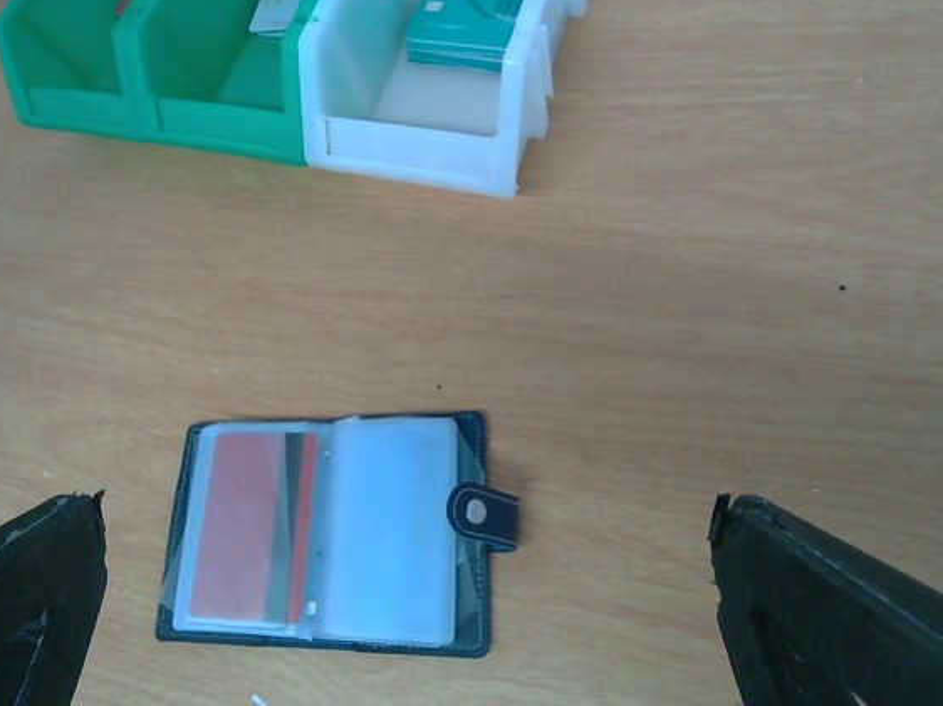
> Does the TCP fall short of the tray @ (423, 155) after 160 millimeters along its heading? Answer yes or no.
Yes.
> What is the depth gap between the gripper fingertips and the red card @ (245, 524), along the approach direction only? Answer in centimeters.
16.1
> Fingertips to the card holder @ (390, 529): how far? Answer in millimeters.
207
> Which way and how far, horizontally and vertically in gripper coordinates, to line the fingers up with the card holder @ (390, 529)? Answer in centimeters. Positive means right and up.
[-0.7, -14.6]
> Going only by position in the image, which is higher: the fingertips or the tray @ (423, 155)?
The tray @ (423, 155).
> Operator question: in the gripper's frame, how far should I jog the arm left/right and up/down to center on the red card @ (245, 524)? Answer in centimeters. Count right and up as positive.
[-7.6, -15.9]
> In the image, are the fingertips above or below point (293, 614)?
Above.
